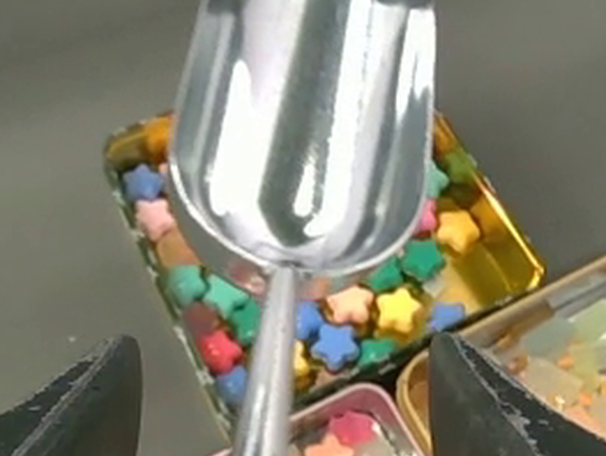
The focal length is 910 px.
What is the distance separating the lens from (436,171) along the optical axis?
50.8 cm

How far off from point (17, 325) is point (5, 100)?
0.146m

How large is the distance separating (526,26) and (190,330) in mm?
291

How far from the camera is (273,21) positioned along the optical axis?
0.717 ft

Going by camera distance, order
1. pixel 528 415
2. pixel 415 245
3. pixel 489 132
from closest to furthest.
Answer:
pixel 528 415 → pixel 415 245 → pixel 489 132

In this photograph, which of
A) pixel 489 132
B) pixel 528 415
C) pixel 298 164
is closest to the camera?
pixel 528 415

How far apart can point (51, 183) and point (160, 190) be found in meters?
0.066

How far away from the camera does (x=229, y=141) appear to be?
201 millimetres

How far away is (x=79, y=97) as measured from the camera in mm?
537

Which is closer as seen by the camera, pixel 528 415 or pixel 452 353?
pixel 528 415

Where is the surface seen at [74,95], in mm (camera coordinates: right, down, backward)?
(-136, -79, -538)

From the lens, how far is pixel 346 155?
0.209 meters

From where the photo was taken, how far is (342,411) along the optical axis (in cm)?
42.3

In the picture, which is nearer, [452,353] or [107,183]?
[452,353]

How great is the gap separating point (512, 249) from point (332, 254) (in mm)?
280

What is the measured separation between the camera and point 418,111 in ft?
0.705

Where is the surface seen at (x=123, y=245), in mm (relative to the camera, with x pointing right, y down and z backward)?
(-98, 10, -493)

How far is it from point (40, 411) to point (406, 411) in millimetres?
304

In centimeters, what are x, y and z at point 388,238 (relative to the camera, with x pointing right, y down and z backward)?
(1.9, 0.2, -19.7)

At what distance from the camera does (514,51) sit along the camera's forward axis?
1.840 ft

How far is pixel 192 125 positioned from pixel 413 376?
0.251 m

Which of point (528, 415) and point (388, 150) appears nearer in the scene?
point (528, 415)

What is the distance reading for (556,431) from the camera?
0.334 ft
